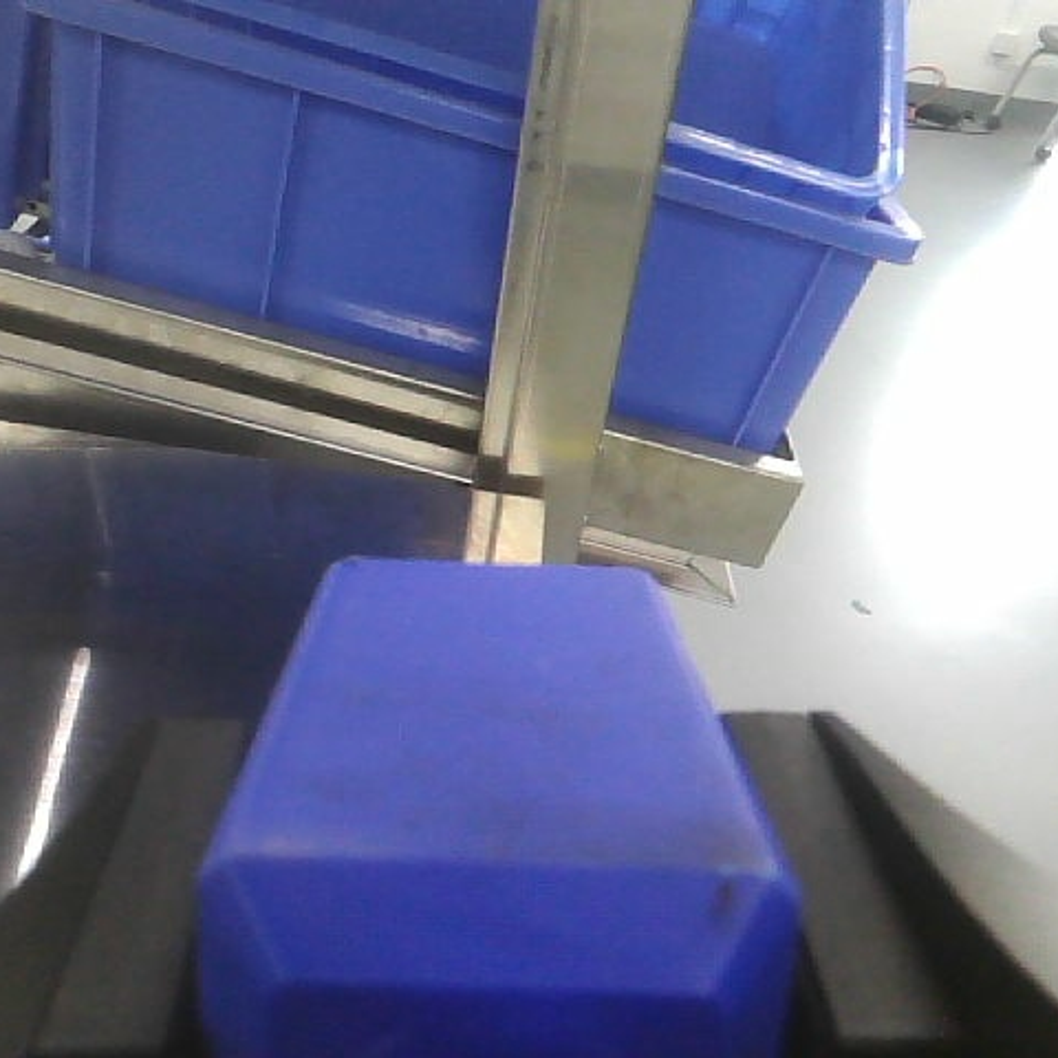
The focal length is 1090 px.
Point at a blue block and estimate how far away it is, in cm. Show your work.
Location: (497, 847)
Edge pixels: (228, 808), (759, 808)
Apparent span = 759 − 228 = 531 px
Actual span ≈ 4.1 cm
Depth = focal length × actual span / apparent span = 1090 × 4.1 / 531 = 8.4 cm
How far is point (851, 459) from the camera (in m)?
2.144
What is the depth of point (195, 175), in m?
0.583
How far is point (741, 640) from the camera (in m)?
1.653
